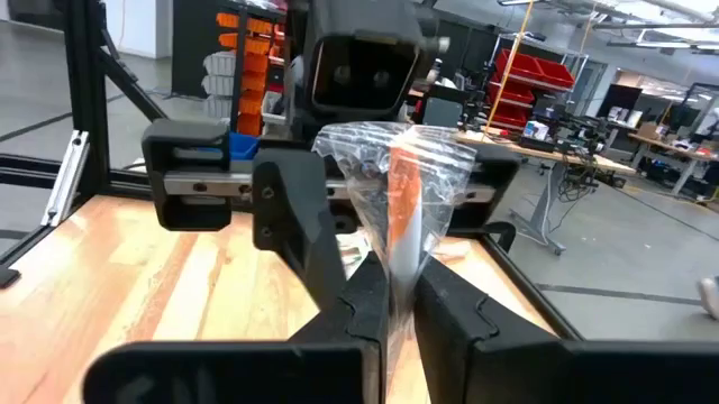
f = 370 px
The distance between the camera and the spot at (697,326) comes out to 2.3 m.
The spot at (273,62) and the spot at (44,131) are 1.9 m apart.
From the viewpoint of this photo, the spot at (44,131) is 2.7 m away.
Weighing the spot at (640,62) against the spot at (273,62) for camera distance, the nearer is the spot at (273,62).
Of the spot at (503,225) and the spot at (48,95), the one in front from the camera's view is the spot at (503,225).
